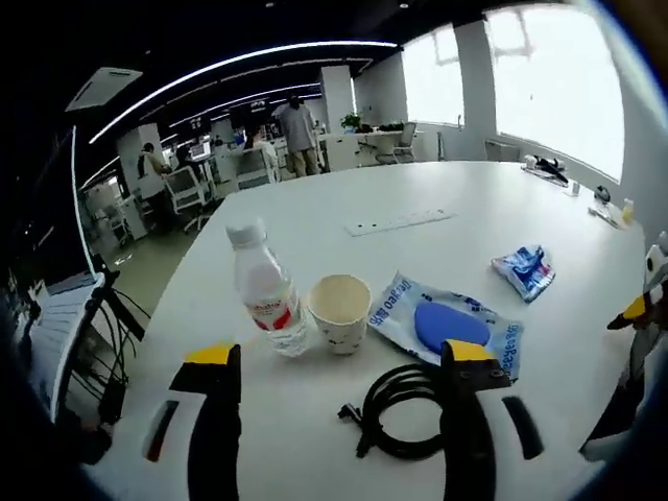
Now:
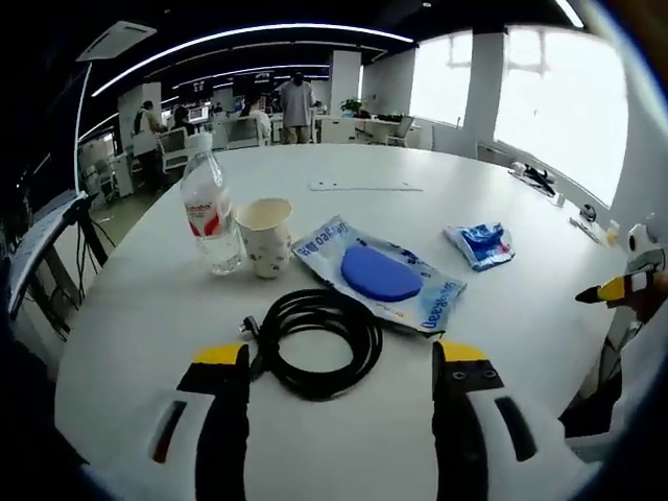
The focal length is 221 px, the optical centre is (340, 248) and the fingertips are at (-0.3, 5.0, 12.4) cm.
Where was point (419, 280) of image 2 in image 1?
[485, 328]
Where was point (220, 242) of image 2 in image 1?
[291, 331]
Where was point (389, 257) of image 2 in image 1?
[455, 308]
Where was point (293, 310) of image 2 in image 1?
[390, 390]
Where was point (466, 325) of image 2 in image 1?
[532, 366]
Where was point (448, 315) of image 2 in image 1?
[519, 362]
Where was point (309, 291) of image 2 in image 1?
[400, 368]
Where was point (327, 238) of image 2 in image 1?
[394, 300]
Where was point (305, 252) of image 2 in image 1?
[377, 320]
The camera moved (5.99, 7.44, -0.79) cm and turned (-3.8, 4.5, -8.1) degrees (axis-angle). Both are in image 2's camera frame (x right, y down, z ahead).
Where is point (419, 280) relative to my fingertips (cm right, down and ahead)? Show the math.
Match in image 1: (485, 328)
Lens distortion: too large to triangulate
Depth by eye ≈ 26.0 cm
Right of the camera ≈ 9.7 cm
Down from the camera ≈ 3.9 cm
From the fingertips = (right, down, depth) - fingertips = (9.7, 3.9, 26.0) - (-0.3, 5.0, 12.4) = (10.0, -1.1, 13.6) cm
Would closing now pinch that exact spot? no
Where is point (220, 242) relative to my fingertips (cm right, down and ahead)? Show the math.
Match in image 1: (291, 331)
Lens distortion: too large to triangulate
Depth by eye ≈ 22.9 cm
Right of the camera ≈ -14.0 cm
Down from the camera ≈ -0.7 cm
From the fingertips = (right, down, depth) - fingertips = (-14.0, -0.7, 22.9) - (-0.3, 5.0, 12.4) = (-13.7, -5.7, 10.5) cm
Would closing now pinch that exact spot? no
